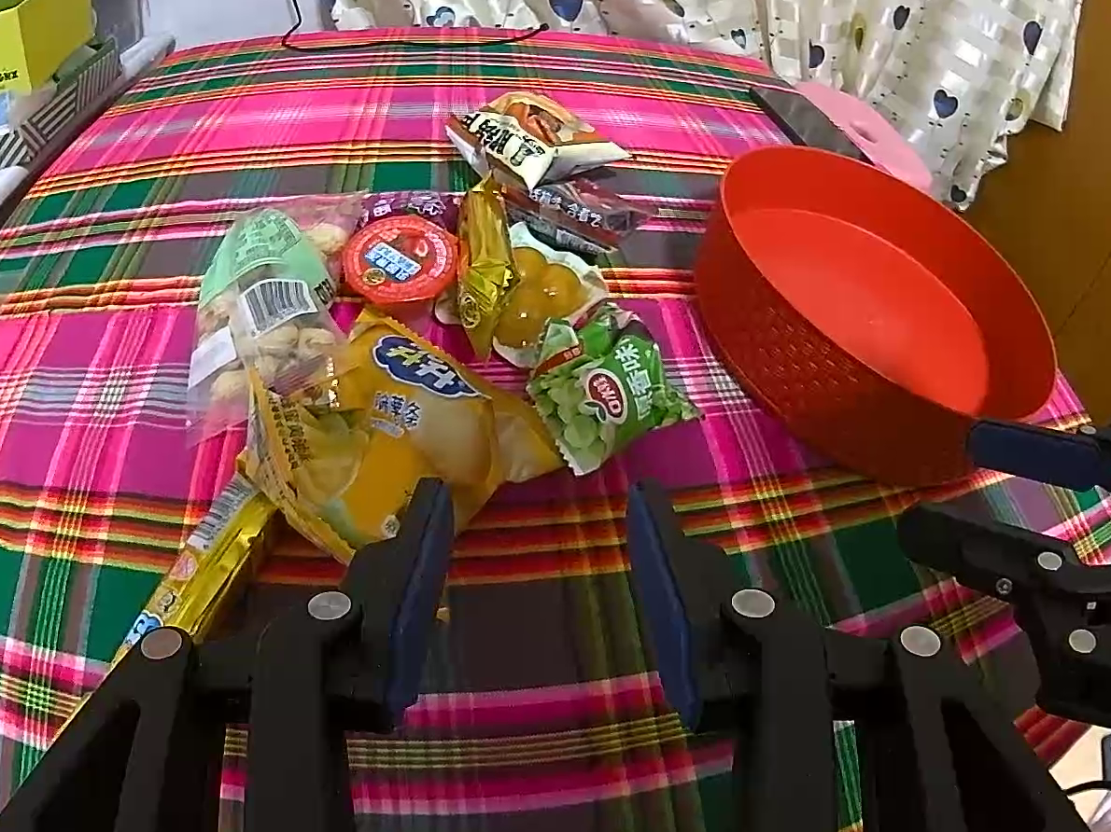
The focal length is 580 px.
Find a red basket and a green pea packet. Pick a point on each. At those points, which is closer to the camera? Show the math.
Red basket: pixel (851, 302), depth ~ 29.5 cm
Green pea packet: pixel (597, 386), depth ~ 19.7 cm
Depths: 19.7 < 29.5
Closer to the camera: green pea packet
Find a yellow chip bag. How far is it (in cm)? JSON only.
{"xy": [405, 416], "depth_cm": 16.1}
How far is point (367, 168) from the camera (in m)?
0.347
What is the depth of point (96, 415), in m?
0.198
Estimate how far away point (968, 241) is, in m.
0.295
